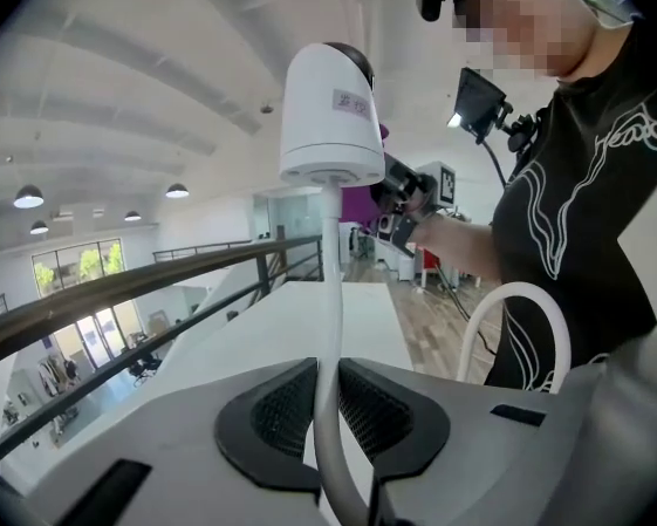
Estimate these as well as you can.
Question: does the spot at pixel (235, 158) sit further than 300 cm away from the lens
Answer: Yes.

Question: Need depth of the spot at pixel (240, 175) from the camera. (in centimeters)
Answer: ~428 cm.

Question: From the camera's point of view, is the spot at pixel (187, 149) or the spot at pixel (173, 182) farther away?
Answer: The spot at pixel (173, 182).

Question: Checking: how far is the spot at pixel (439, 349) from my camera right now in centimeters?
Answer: ~146 cm.

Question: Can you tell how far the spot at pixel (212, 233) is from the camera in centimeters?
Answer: ~490 cm.

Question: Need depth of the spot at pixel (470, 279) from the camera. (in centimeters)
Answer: ~329 cm.

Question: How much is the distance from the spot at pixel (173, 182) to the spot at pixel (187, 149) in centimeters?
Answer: ~214 cm.

